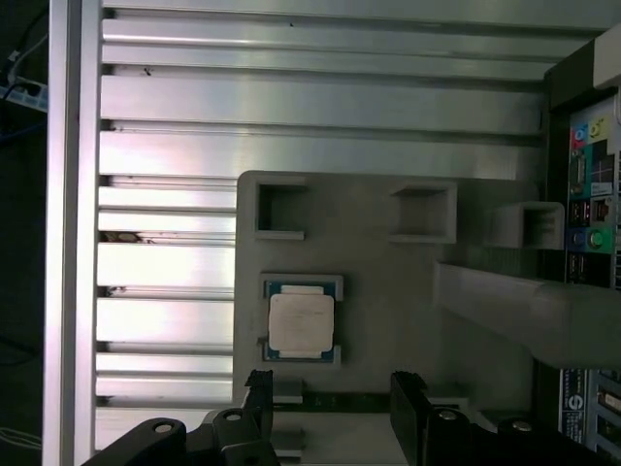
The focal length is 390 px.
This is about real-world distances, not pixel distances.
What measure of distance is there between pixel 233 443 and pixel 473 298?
0.17m

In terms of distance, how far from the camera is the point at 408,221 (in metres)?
0.27

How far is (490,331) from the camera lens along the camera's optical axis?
27.5 cm

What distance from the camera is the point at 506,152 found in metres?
0.28

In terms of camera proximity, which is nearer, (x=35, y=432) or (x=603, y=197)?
(x=603, y=197)

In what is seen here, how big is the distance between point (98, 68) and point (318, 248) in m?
0.20

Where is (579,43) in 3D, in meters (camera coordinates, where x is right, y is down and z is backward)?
(0.198, -0.143, -0.279)

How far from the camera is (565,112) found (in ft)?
0.85

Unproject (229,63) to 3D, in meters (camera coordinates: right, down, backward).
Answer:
(-0.058, -0.124, -0.273)

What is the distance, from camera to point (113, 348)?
0.28 m

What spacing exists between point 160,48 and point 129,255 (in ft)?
0.49

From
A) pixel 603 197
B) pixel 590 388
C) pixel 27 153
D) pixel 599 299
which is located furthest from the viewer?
pixel 27 153

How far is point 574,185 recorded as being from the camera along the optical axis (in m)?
0.25

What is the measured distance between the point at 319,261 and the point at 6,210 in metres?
1.18

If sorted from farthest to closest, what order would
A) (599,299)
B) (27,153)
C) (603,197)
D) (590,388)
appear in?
1. (27,153)
2. (590,388)
3. (603,197)
4. (599,299)

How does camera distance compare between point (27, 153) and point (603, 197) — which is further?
point (27, 153)

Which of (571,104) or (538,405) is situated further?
(538,405)

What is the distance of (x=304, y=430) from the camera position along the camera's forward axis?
27.2 cm

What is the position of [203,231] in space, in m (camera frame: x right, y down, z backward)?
(-0.077, -0.004, -0.275)

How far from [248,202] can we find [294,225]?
0.04 meters

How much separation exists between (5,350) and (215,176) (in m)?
1.20

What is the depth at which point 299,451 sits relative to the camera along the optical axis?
0.816ft

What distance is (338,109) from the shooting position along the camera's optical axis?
0.28 metres
